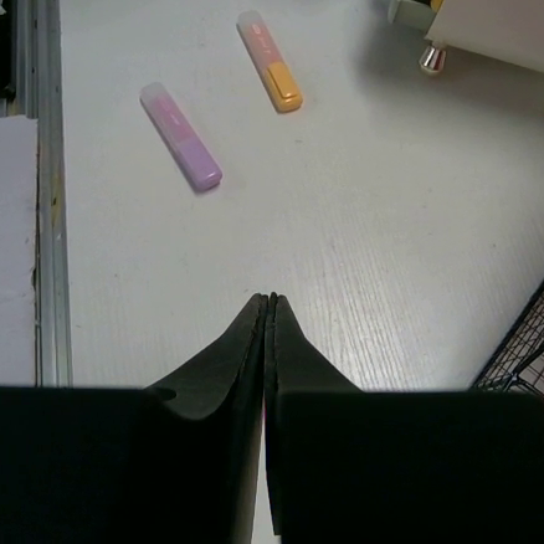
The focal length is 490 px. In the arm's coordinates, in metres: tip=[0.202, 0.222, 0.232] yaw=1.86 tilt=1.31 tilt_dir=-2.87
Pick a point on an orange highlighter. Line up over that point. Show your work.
Orange highlighter: at (271, 66)
Going straight down, the gripper lands at: (262, 401)
Gap right in the image ≈ 0.001 m
Gap up in the image ≈ 0.294 m
Image right, in the arm's axes = (cos(yaw), sin(yaw)) = (cos(1.86), sin(1.86)) = (-0.285, 0.958)
Image up, in the arm's axes = (-sin(yaw), cos(yaw)) = (-0.958, -0.285)
Move = gap right × image right + gap up × image up = 0.001 × (-0.285, 0.958) + 0.294 × (-0.958, -0.285) = (-0.282, -0.083) m
New position = tip + move = (0.202, 0.222) + (-0.282, -0.083) = (-0.080, 0.139) m
Distance to move = √((-0.282)² + (-0.083)²) = 0.294 m
Already lined up (within 0.02 m)? 0.294 ≥ 0.02, so no
